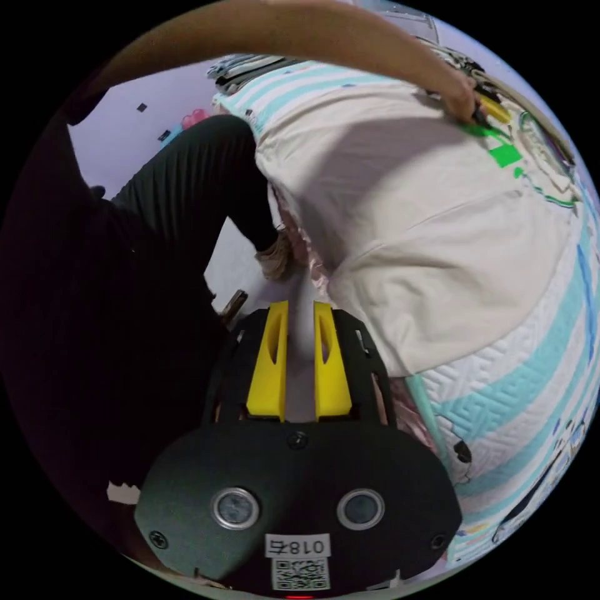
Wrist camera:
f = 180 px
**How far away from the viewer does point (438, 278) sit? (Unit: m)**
Approx. 0.099 m

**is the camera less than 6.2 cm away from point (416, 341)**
No

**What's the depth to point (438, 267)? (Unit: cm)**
Approx. 9.9 cm

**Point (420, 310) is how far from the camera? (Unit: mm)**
Approx. 106 mm

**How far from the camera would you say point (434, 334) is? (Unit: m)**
Approx. 0.100 m

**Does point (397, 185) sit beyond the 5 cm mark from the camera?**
Yes

